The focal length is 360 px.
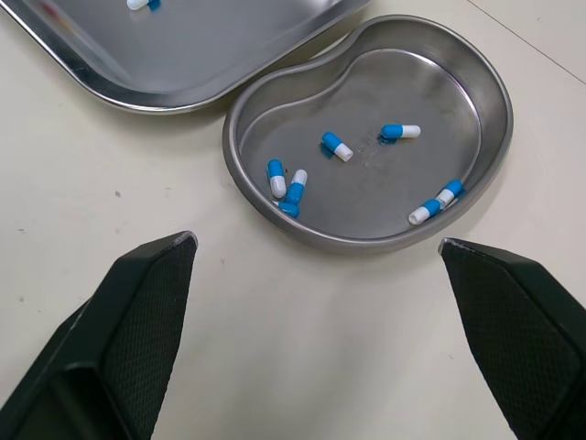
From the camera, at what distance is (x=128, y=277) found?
0.223 ft

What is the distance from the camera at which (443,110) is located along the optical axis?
219 millimetres

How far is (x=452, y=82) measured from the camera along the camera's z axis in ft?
0.739

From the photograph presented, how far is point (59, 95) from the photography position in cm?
18.0

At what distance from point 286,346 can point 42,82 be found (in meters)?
0.178

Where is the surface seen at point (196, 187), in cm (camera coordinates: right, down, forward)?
(-4.7, -1.7, 17.2)

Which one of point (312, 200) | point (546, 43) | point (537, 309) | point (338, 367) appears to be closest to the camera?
point (537, 309)

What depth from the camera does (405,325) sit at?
0.160m

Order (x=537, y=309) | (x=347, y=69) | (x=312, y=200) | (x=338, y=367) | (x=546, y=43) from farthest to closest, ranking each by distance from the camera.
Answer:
(x=546, y=43), (x=347, y=69), (x=312, y=200), (x=338, y=367), (x=537, y=309)

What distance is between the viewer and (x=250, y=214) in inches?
6.75

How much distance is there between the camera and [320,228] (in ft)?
0.565

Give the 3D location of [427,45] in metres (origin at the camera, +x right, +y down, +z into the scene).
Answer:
(0.086, -0.113, 0.227)

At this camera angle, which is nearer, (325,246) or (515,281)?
(515,281)

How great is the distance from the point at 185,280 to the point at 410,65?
0.201 m

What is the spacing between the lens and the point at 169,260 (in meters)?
0.081

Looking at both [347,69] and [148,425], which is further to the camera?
[347,69]

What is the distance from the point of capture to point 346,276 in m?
0.167

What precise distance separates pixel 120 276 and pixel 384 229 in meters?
0.136

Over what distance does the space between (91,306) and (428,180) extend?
0.180 meters

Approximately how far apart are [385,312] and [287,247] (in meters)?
0.053

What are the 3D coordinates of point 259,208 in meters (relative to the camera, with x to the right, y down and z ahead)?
(-0.015, -0.006, 0.159)

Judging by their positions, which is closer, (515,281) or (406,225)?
(515,281)

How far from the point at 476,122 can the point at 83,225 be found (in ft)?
0.729
